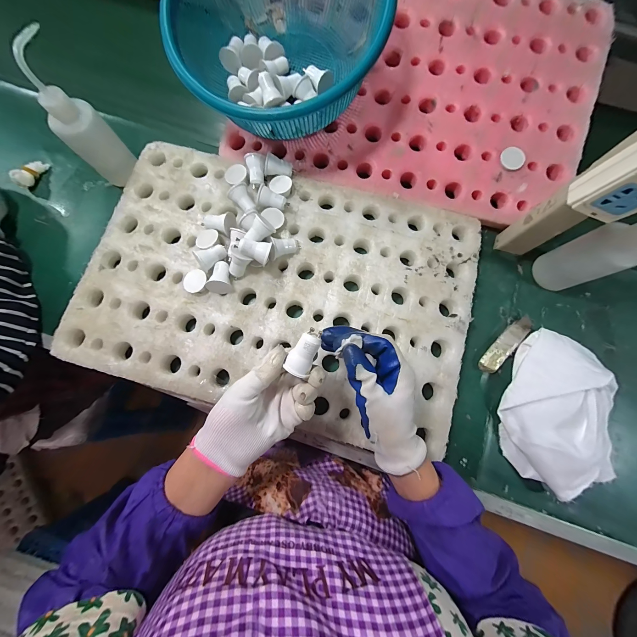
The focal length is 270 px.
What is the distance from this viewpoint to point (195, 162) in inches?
17.26

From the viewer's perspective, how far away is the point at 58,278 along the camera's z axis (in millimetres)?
430

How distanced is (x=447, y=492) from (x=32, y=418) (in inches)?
26.22

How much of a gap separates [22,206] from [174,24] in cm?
38.2

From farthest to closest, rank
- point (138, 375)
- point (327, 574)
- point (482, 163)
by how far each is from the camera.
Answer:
point (482, 163)
point (138, 375)
point (327, 574)

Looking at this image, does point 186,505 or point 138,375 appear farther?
point 138,375

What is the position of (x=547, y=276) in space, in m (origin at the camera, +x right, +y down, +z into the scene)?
(0.348, -0.063, 0.406)

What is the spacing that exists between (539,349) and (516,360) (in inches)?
1.28

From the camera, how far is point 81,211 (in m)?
0.456

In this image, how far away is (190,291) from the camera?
0.377 m

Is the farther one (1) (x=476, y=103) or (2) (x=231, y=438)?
(1) (x=476, y=103)

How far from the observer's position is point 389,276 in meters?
0.394

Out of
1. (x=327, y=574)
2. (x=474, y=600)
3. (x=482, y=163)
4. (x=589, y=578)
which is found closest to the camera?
(x=327, y=574)

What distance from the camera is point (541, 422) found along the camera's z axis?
1.184ft

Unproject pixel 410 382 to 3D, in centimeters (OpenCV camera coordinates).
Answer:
(9.3, 6.6, 27.3)

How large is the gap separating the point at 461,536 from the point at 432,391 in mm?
166

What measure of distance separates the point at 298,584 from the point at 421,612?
0.096 meters

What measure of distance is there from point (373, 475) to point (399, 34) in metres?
0.688

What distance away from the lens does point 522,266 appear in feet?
1.423

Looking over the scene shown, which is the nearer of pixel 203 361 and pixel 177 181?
pixel 203 361

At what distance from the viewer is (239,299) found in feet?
1.286

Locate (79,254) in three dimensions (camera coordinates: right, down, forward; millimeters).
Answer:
(-395, -106, 441)

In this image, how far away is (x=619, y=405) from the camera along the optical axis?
400 millimetres
